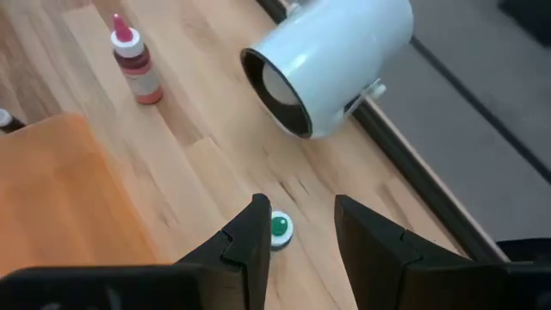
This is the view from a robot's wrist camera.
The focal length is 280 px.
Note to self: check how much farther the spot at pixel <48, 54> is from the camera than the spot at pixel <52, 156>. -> Just about 49 millimeters.
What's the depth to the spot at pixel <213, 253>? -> 63 millimeters.
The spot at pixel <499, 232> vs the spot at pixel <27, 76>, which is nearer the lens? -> That's the spot at pixel <27, 76>.
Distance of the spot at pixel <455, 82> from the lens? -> About 1730 millimeters.
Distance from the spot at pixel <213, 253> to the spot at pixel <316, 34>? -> Approximately 224 millimeters.
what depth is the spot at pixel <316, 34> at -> Roughly 241 millimeters from the viewpoint.
